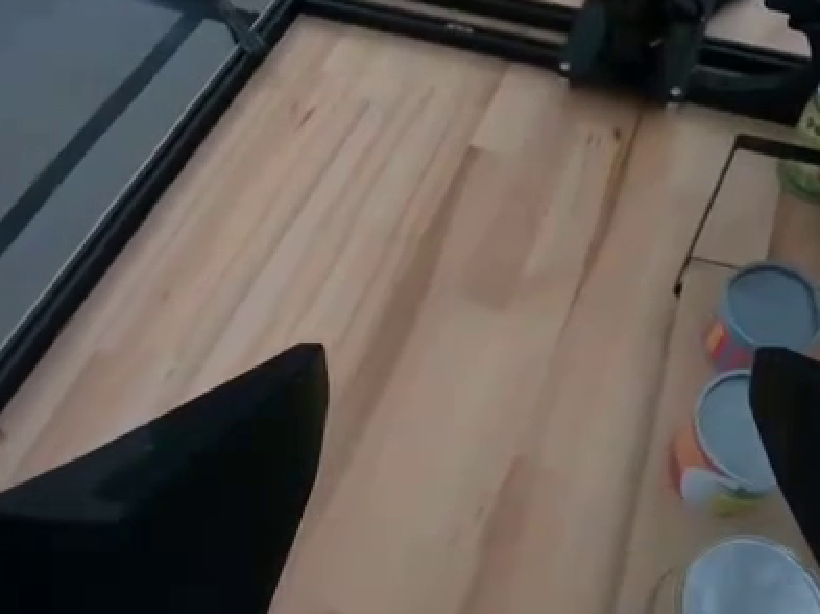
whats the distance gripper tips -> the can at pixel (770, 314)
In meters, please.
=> 0.363 m
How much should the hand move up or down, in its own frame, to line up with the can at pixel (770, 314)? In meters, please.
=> down 0.121 m
